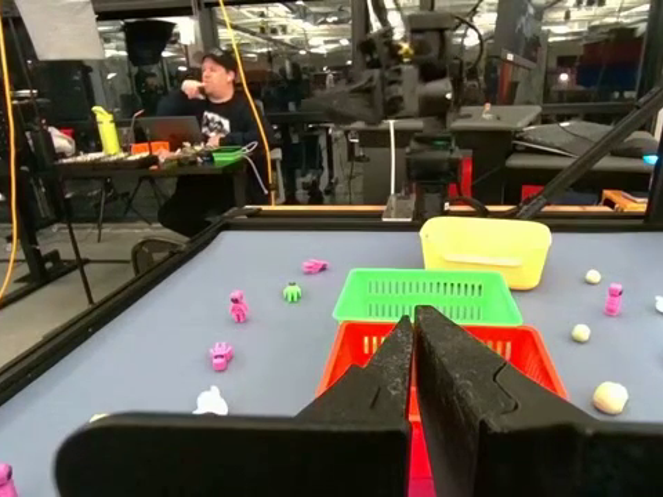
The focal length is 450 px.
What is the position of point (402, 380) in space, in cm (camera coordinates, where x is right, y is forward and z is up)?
(1.1, 6.8, -2.0)

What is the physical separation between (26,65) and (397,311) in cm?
351.5

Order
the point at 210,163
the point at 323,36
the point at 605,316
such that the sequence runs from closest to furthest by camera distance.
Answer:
the point at 605,316 < the point at 210,163 < the point at 323,36

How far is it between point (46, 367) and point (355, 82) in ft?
1.494

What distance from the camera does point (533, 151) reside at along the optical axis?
41.01 inches

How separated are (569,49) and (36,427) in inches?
155.20

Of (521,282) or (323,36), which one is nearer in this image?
(521,282)

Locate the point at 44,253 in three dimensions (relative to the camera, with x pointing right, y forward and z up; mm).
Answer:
(-1885, 3058, -33)

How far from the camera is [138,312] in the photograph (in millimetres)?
526

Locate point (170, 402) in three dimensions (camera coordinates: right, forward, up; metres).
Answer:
(-0.131, 0.373, -0.126)

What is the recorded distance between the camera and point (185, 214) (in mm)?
2599

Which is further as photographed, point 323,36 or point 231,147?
point 323,36

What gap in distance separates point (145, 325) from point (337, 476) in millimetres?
511

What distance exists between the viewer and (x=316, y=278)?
592 millimetres

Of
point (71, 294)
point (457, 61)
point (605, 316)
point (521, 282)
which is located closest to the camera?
point (605, 316)

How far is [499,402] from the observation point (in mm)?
60

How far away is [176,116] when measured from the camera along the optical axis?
238.6 cm

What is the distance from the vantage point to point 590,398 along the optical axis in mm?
338

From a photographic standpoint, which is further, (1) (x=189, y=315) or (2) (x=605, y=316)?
(1) (x=189, y=315)

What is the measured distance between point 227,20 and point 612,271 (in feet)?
11.347

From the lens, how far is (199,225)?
2.585m

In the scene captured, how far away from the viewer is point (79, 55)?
3.247 meters

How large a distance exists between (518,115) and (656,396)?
99.5 centimetres
